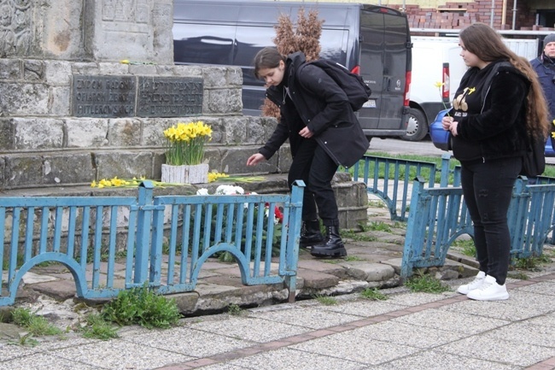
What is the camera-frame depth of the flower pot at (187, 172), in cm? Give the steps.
Opposite edges: (161, 173), (208, 173)
True span parallel to the image plane ≈ 34.8 cm
Apparent span = 208 - 161 = 47 px
Focal length ≈ 1470 px
Depth = focal length * true span / apparent span = 1470 * 34.8 / 47 = 1088.4 cm
